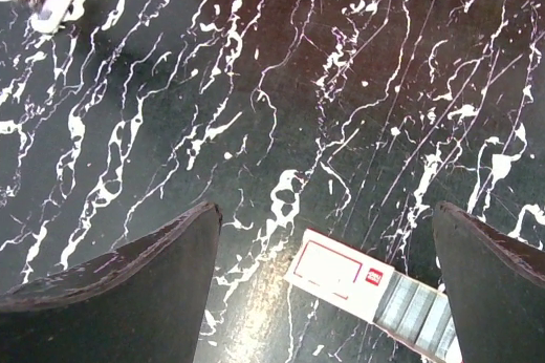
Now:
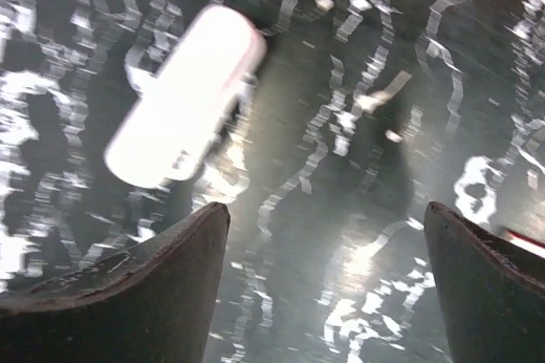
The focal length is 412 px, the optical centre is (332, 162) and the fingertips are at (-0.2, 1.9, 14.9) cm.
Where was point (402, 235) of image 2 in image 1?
[228, 234]
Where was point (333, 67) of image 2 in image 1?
[195, 111]
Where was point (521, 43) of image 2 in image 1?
[321, 90]
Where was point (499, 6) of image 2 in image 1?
[306, 68]
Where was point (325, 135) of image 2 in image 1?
[180, 156]
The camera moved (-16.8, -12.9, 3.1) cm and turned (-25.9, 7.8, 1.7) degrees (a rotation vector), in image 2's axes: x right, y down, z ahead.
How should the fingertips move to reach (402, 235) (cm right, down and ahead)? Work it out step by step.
Match in image 1: (228, 234)
Lens distortion: small
Without the rotation = (228, 234) rotated by (25.9, -7.8, -1.7) degrees = (161, 47)
Shift in x = 161 - 402 = -241 px
Pixels from centre = 161 - 332 = -171 px
Depth = (focal length · move right - pixels from centre · move ahead) / shift = (412 · (-16.8) - (-171) · 3.1) / (-241) = (-6921.6 - (-530.1)) / (-241) = -6391.5 / (-241) = 26.5 cm
Right of the camera = (x - centre x) · depth / focal length = (402 - 332) · 26.5 / 412 = 4.5 cm
Down from the camera = (y - centre y) · depth / focal length = (235 - 162) · 26.5 / 412 = 4.7 cm
From the fingertips = (right, down, depth) - fingertips = (4.5, 4.7, 26.5) - (-0.2, 1.9, 14.9) = (4.7, 2.8, 11.6) cm
Between the fingers? no
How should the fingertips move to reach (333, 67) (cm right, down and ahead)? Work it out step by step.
Match in image 1: (195, 111)
Lens distortion: small
Without the rotation = (195, 111) rotated by (25.9, -7.8, -1.7) degrees = (90, -110)
Shift in x = 90 - 333 = -243 px
Pixels from centre = 90 - 332 = -242 px
Depth = (focal length · move right - pixels from centre · move ahead) / shift = (412 · (-16.8) - (-242) · 3.1) / (-243) = (-6921.6 - (-750.2)) / (-243) = -6171.4 / (-243) = 25.4 cm
Right of the camera = (x - centre x) · depth / focal length = (333 - 332) · 25.4 / 412 = 0.1 cm
Down from the camera = (y - centre y) · depth / focal length = (67 - 162) · 25.4 / 412 = -5.9 cm
From the fingertips = (right, down, depth) - fingertips = (0.1, -5.9, 25.4) - (-0.2, 1.9, 14.9) = (0.3, -7.8, 10.5) cm
Between the fingers? no
